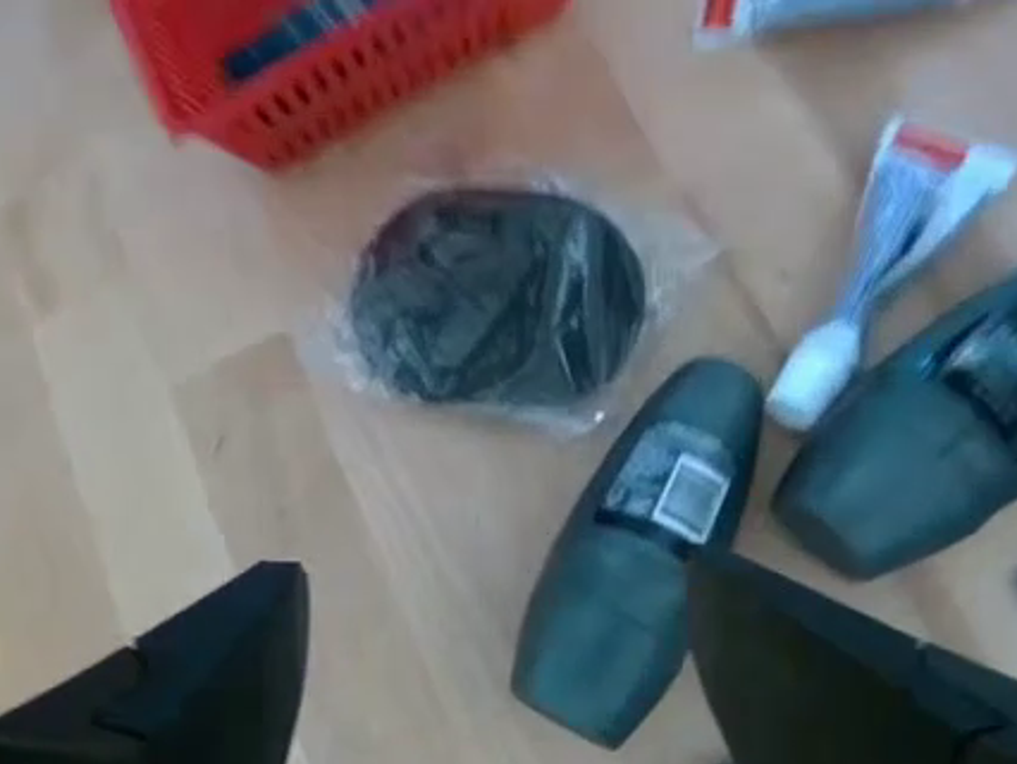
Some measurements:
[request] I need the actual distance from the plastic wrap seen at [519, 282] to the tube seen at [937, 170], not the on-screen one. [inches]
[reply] 4.8 in
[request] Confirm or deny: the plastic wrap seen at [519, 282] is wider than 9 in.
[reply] No
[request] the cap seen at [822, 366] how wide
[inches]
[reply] 0.6 in
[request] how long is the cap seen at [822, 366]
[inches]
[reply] 1.3 in
